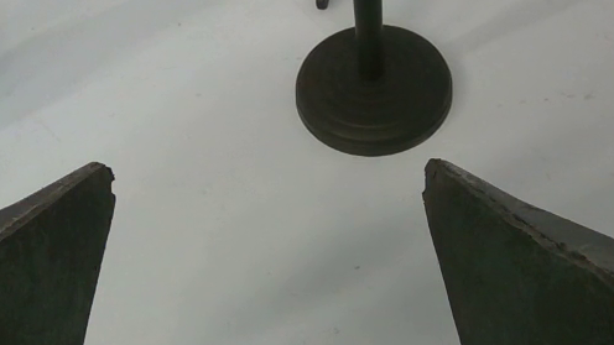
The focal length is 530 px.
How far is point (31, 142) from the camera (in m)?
0.420
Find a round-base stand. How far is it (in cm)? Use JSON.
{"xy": [371, 118], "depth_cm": 35.8}
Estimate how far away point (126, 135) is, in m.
0.406
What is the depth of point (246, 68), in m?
0.424
